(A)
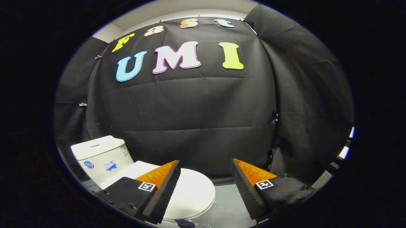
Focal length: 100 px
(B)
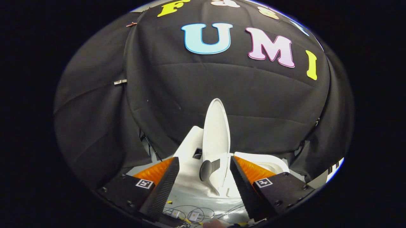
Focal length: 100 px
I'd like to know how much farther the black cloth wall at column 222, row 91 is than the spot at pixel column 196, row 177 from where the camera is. 0.355 meters.
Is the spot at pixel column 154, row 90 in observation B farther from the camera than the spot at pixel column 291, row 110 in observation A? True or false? True.
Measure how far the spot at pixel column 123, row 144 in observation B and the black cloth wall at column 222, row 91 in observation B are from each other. 1.103 meters.
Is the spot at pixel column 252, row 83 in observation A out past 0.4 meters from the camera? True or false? True.
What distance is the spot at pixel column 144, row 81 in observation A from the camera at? 0.649 meters.
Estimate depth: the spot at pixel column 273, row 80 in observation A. 0.692 meters.
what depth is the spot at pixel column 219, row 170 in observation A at 0.747 meters.
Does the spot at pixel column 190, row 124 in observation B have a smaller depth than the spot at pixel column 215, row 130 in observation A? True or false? False.
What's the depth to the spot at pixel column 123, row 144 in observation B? 0.794 meters.
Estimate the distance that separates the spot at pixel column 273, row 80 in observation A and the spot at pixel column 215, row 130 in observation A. 0.700 meters.
